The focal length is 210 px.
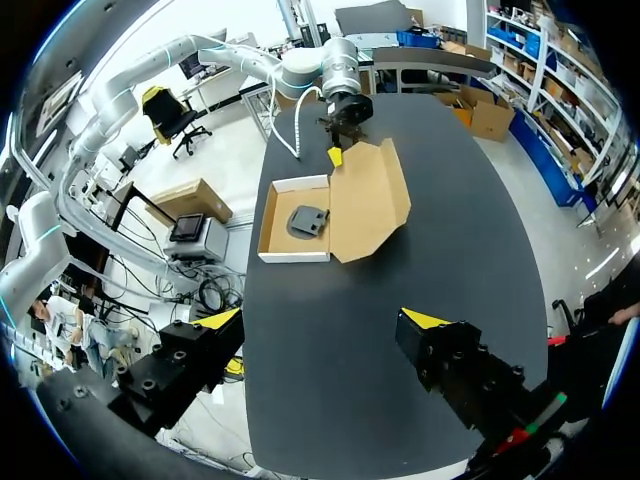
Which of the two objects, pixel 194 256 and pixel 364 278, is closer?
pixel 364 278

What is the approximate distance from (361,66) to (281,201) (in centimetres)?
125.4

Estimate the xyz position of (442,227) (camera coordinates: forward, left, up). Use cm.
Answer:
(40.4, -26.1, 2.9)

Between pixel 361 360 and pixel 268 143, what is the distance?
684 millimetres

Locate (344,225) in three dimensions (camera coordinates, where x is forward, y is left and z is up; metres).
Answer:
(0.399, -0.042, 0.029)

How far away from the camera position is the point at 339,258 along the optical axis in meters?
0.372

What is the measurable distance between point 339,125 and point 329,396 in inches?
21.32

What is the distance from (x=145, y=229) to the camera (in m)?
1.820

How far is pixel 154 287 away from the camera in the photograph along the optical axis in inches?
52.69

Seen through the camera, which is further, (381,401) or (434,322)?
(381,401)

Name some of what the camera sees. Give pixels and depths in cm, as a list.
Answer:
- tray (265,225): 47.0 cm

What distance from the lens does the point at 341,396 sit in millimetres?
300

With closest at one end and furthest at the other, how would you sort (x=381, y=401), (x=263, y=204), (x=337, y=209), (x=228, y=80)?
(x=381, y=401), (x=337, y=209), (x=263, y=204), (x=228, y=80)

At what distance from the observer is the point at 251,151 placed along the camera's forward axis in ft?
6.286

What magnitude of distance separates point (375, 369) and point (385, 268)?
0.193 meters

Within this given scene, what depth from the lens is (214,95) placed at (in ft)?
8.511

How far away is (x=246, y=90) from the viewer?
1.130 m

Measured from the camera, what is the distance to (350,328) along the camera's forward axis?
356 mm
